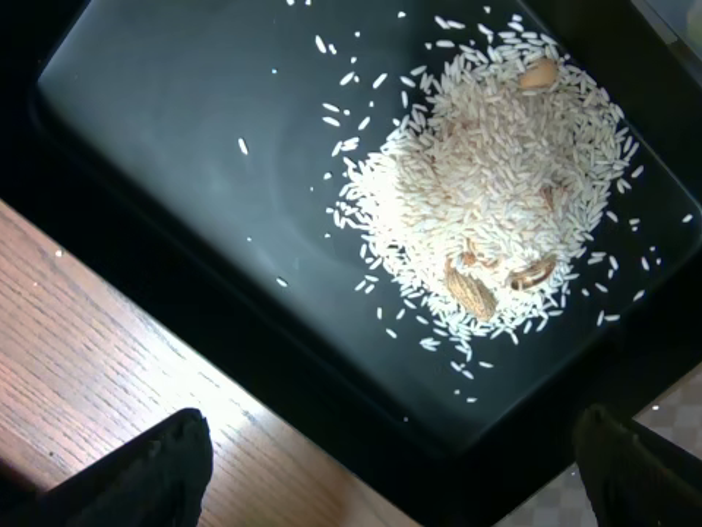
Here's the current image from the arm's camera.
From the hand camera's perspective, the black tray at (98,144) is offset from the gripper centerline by 3.1 centimeters up.
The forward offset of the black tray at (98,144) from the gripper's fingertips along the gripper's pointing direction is 12.4 centimeters.
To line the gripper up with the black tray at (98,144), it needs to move 11.9 centimeters to the left.
